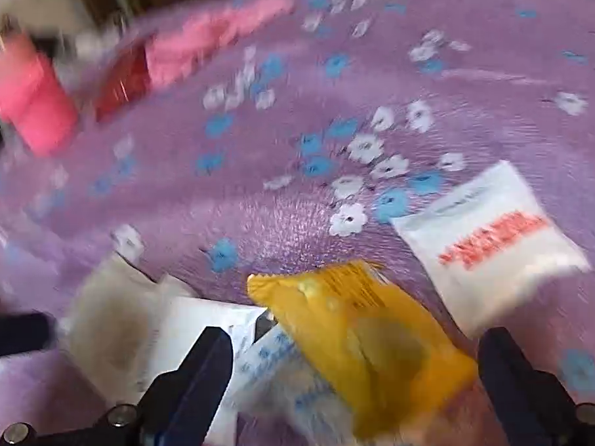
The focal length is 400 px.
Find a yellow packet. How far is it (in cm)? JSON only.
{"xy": [370, 340], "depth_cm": 13.4}
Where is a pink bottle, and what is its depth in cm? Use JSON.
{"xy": [31, 100], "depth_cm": 32.5}
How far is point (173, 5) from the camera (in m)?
1.108
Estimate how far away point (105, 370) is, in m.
0.187
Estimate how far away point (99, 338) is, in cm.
19.8
